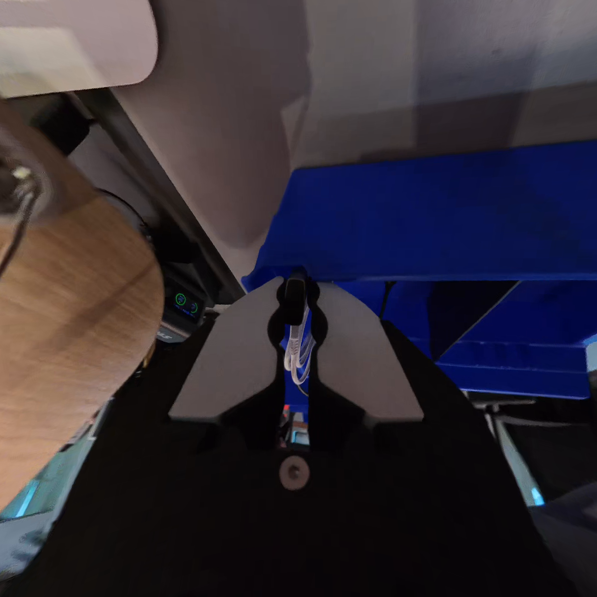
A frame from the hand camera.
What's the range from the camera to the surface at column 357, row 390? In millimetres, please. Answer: 69
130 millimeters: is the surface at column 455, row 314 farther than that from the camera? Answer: Yep
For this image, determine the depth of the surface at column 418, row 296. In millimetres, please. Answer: 280
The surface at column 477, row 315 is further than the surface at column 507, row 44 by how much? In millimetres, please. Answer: 65
